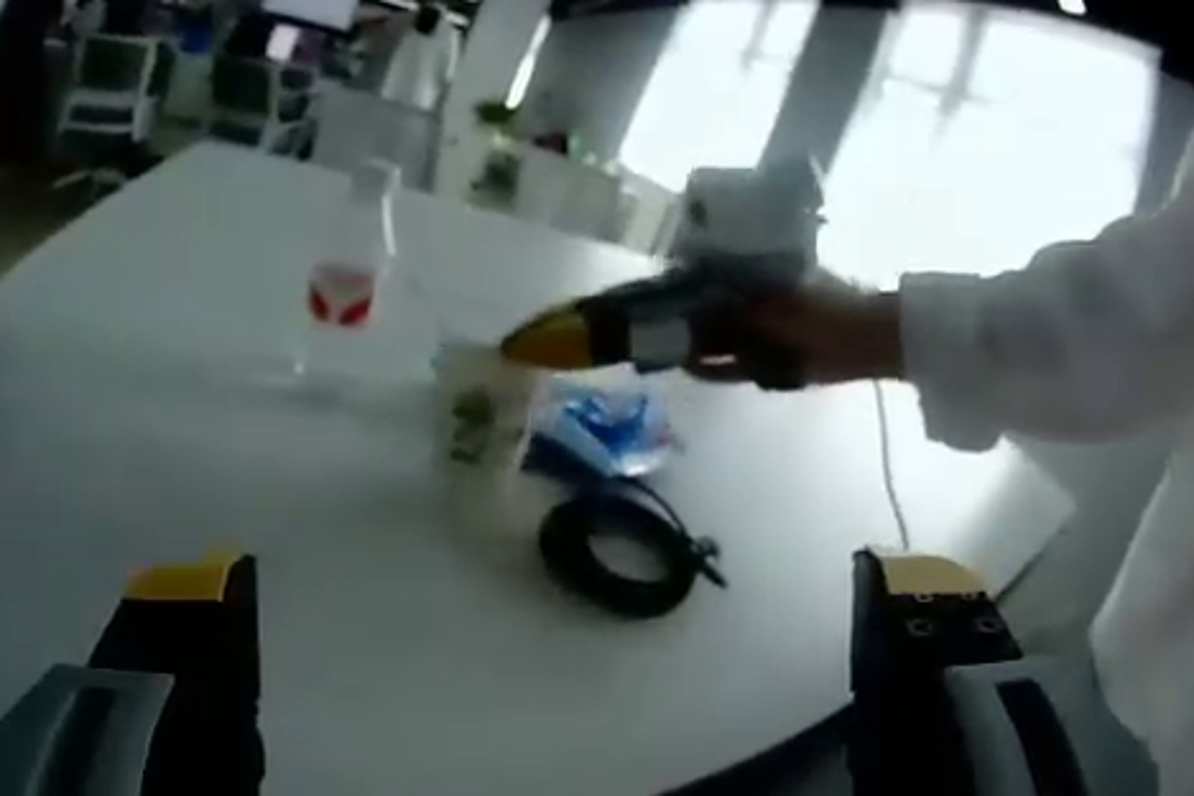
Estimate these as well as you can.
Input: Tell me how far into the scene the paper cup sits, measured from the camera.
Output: 11.9 inches
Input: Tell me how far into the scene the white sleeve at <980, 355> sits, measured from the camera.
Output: 9.5 inches
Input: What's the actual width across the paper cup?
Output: 2.1 inches
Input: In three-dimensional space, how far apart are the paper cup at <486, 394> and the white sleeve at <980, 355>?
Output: 11.7 inches
